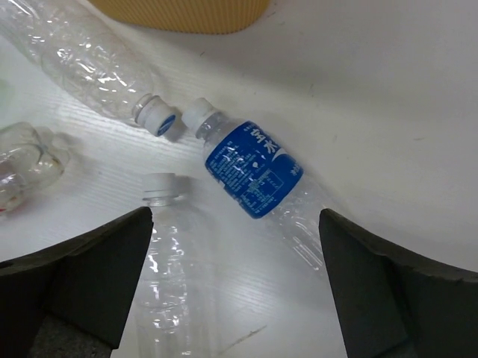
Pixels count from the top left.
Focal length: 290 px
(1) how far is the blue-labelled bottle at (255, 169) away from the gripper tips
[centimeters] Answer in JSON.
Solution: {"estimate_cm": 9.0}
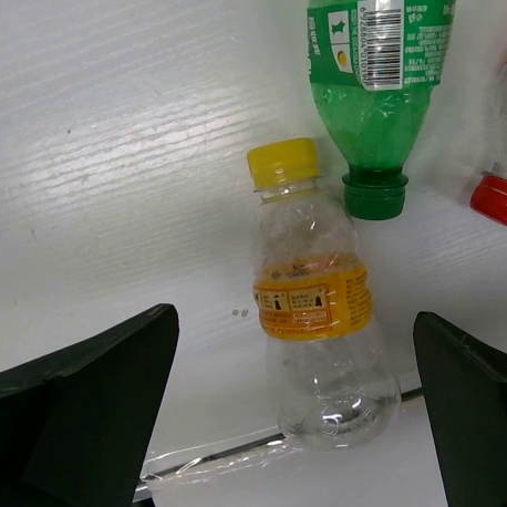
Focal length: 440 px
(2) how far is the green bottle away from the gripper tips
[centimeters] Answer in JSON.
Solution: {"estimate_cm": 10.4}
